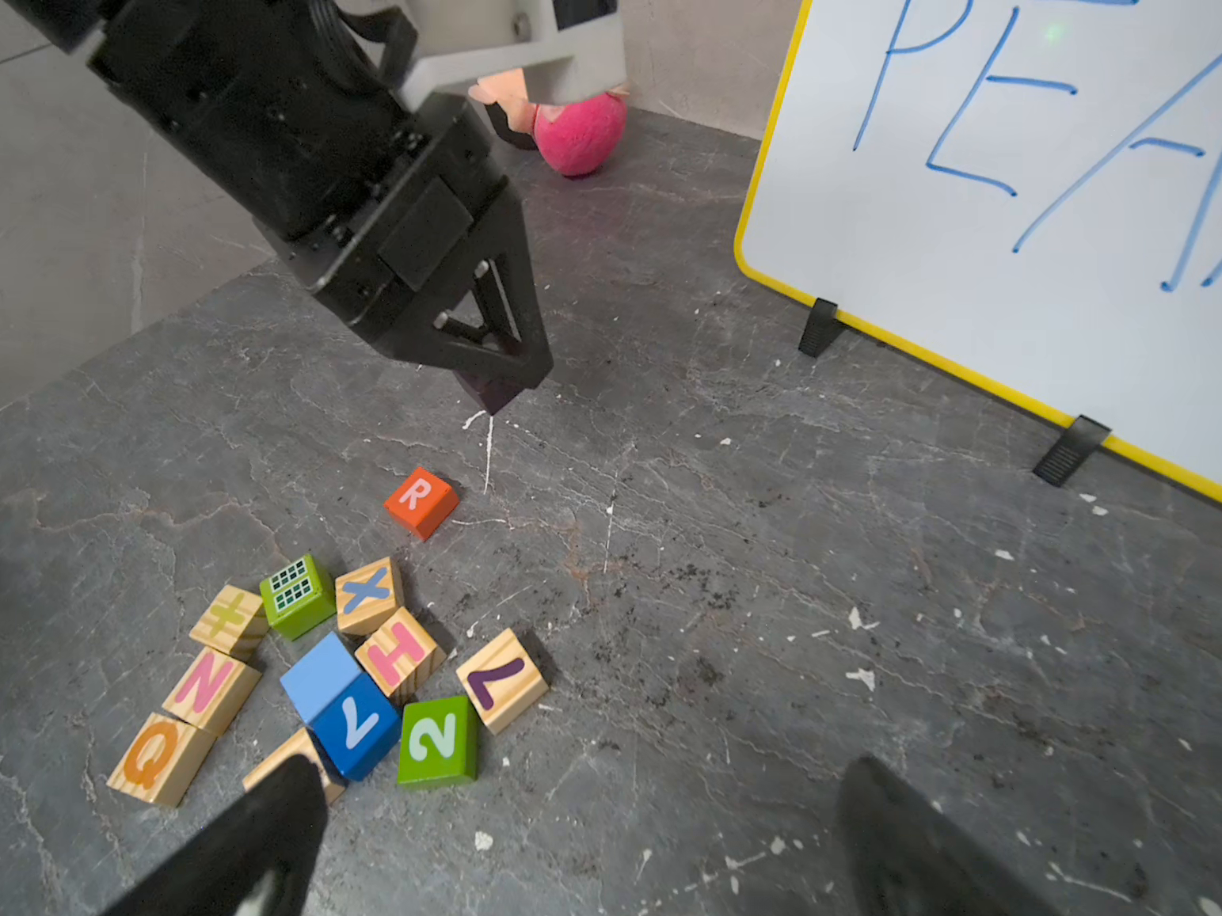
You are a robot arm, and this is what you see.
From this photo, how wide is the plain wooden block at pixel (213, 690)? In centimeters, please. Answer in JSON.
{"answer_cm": 3}
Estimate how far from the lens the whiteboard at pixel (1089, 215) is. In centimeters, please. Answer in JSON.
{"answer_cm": 23}
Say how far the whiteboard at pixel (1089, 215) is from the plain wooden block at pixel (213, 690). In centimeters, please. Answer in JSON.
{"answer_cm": 45}
